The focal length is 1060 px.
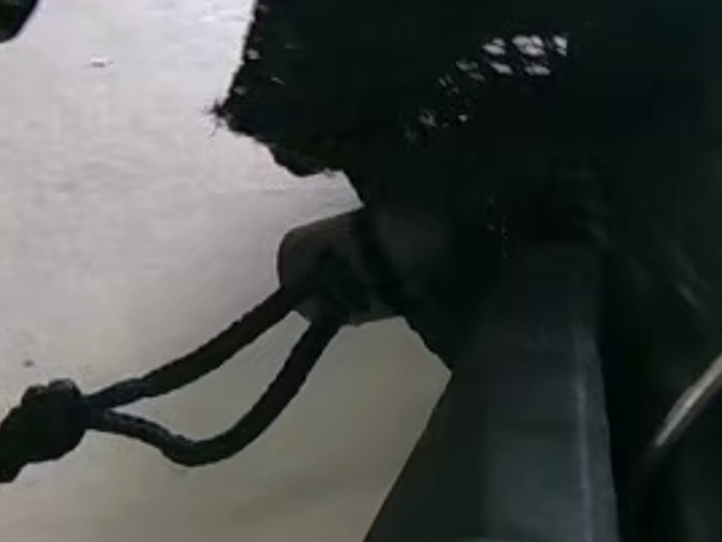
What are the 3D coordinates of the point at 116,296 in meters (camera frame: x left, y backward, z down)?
(0.040, -0.184, 0.004)

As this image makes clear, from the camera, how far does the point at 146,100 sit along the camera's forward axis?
226 millimetres

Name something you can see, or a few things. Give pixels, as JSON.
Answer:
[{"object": "black drawstring pouch", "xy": [548, 76]}]

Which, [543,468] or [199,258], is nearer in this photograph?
[543,468]

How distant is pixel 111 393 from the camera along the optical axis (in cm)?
16.6

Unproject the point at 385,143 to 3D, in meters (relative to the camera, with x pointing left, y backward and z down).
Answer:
(-0.003, -0.099, -0.012)

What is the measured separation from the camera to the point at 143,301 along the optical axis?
18.2 centimetres

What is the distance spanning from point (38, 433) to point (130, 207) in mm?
52

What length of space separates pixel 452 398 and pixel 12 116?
18.7 centimetres

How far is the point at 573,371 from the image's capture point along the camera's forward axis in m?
0.064

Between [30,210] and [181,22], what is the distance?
0.061 metres

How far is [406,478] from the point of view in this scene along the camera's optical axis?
0.205ft

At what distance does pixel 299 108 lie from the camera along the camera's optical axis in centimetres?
9.3

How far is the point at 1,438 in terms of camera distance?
16.6cm

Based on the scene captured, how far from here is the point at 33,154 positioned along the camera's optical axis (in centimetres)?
22.0

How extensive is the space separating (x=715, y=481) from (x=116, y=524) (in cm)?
10.8
